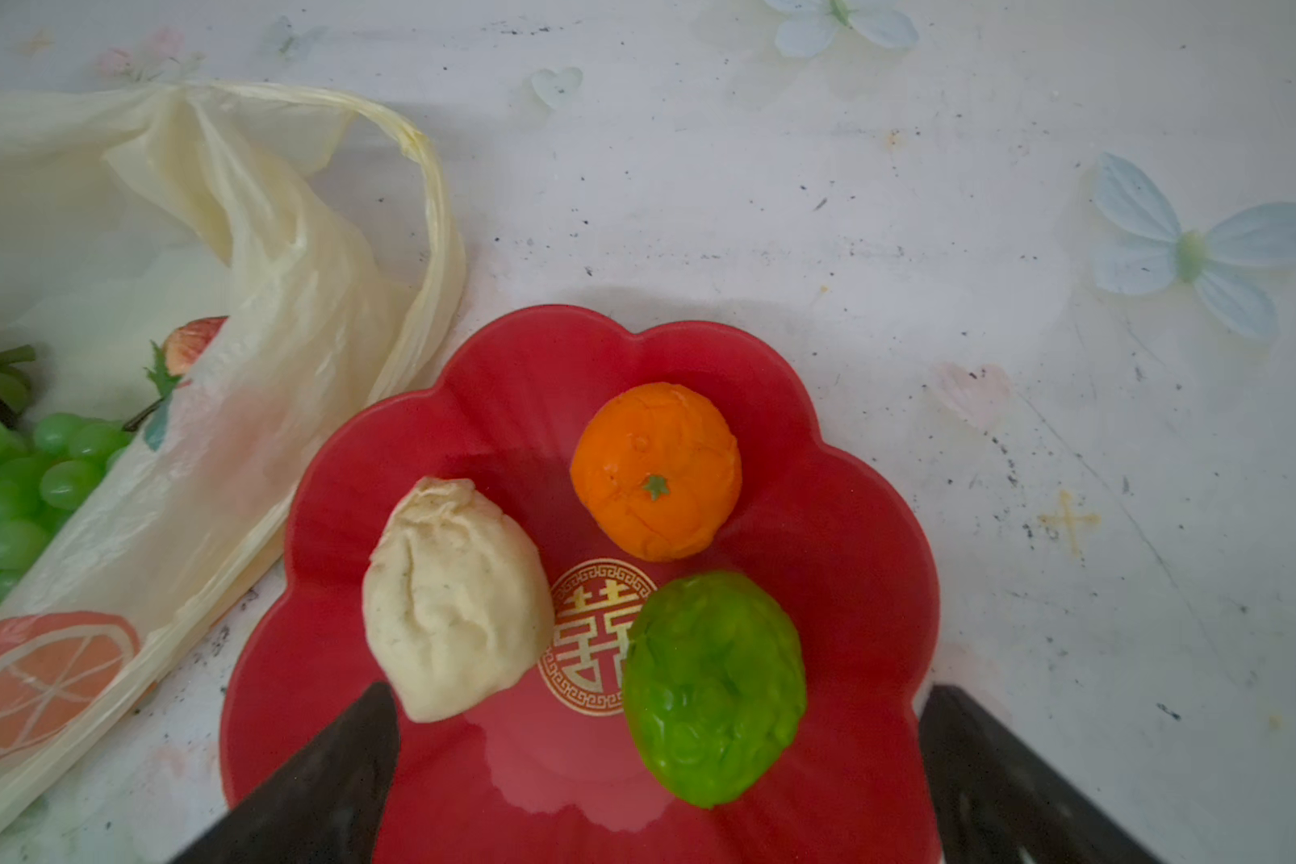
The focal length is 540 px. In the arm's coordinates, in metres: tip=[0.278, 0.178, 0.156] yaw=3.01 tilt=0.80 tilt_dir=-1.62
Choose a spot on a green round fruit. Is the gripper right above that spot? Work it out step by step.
Green round fruit: at (715, 664)
Going straight down, the gripper lands at: (675, 669)
Offset right in the image ≈ 0.013 m
Offset up in the image ≈ 0.002 m
Image right, in the arm's axes = (cos(yaw), sin(yaw)) = (cos(3.01), sin(3.01)) = (-0.991, 0.131)
Image up, in the arm's axes = (-sin(yaw), cos(yaw)) = (-0.131, -0.991)
Move = offset right · image right + offset up · image up = 0.013 · (-0.991, 0.131) + 0.002 · (-0.131, -0.991) = (-0.013, 0.000) m
New position = tip + move = (0.278, 0.178) + (-0.013, 0.000) = (0.265, 0.178) m
Distance to move = √((-0.013)² + 0.000²) = 0.013 m
Lined up (within 0.02 m)? 0.013 < 0.02, so yes
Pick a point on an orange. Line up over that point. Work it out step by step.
Orange: at (656, 458)
Going straight down, the gripper lands at: (675, 669)
Offset right in the image ≈ -0.006 m
Offset up in the image ≈ 0.066 m
Image right, in the arm's axes = (cos(yaw), sin(yaw)) = (cos(3.01), sin(3.01)) = (-0.991, 0.131)
Image up, in the arm's axes = (-sin(yaw), cos(yaw)) = (-0.131, -0.991)
Move = offset right · image right + offset up · image up = -0.006 · (-0.991, 0.131) + 0.066 · (-0.131, -0.991) = (-0.003, -0.066) m
New position = tip + move = (0.278, 0.178) + (-0.003, -0.066) = (0.275, 0.112) m
Distance to move = √((-0.003)² + (-0.066)²) = 0.066 m
Lined up before moving (within 0.02 m)? 0.066 ≥ 0.02, so no
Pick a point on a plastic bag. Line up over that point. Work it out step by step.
Plastic bag: at (54, 189)
Going straight down, the gripper lands at: (675, 669)
Offset right in the image ≈ -0.258 m
Offset up in the image ≈ 0.177 m
Image right, in the arm's axes = (cos(yaw), sin(yaw)) = (cos(3.01), sin(3.01)) = (-0.991, 0.131)
Image up, in the arm's axes = (-sin(yaw), cos(yaw)) = (-0.131, -0.991)
Move = offset right · image right + offset up · image up = -0.258 · (-0.991, 0.131) + 0.177 · (-0.131, -0.991) = (0.232, -0.209) m
New position = tip + move = (0.278, 0.178) + (0.232, -0.209) = (0.510, -0.031) m
Distance to move = √(0.232² + (-0.209)²) = 0.312 m
Lined up before moving (within 0.02 m)? 0.312 ≥ 0.02, so no
